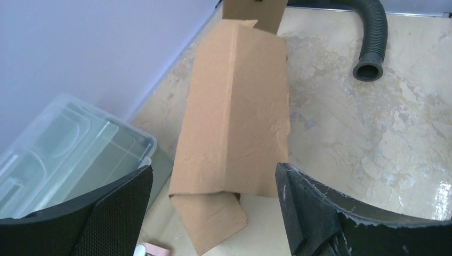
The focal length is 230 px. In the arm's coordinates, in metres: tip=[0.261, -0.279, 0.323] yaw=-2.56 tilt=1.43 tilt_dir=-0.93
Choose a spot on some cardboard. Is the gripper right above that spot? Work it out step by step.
Cardboard: at (231, 151)
Going straight down, the gripper lands at: (239, 189)
Offset right in the image ≈ -0.002 m
Offset up in the image ≈ 0.029 m
Image right, in the arm's axes = (cos(yaw), sin(yaw)) = (cos(-2.56), sin(-2.56)) = (-0.836, -0.549)
Image up, in the arm's axes = (-sin(yaw), cos(yaw)) = (0.549, -0.836)
Move = offset right × image right + offset up × image up = -0.002 × (-0.836, -0.549) + 0.029 × (0.549, -0.836) = (0.018, -0.023) m
Target = tip + move = (0.261, -0.279) + (0.018, -0.023) = (0.279, -0.302) m
Length of the move = √(0.018² + (-0.023)²) = 0.029 m
Lined up (within 0.02 m)? 0.029 ≥ 0.02, so no
